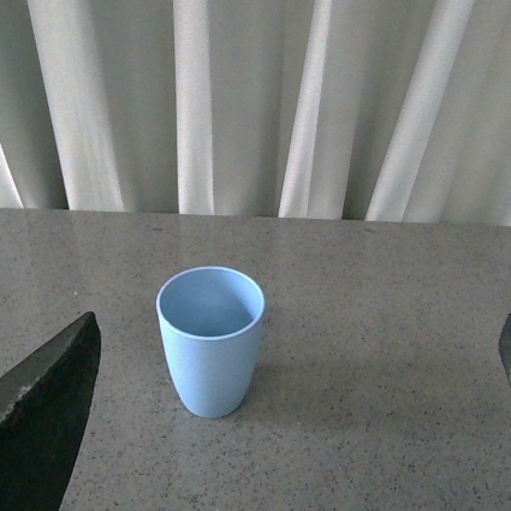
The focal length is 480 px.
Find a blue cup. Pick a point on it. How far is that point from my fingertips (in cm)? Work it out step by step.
Where the fingertips would meet: at (293, 330), depth ≈ 10.2 cm
Blue cup: at (212, 342), depth ≈ 31.4 cm
Forward = object depth − fingertip depth = 31.4 − 10.2 = 21.2 cm
Right of the fingertips ≈ -3.4 cm
Down from the fingertips ≈ 5.2 cm
Total distance = √(forward² + right² + down²) = √(21.2² + (-3.4)² + 5.2²) = 22.1 cm
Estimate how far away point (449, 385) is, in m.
0.42
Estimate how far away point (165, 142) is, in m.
0.62
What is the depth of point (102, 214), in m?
0.65
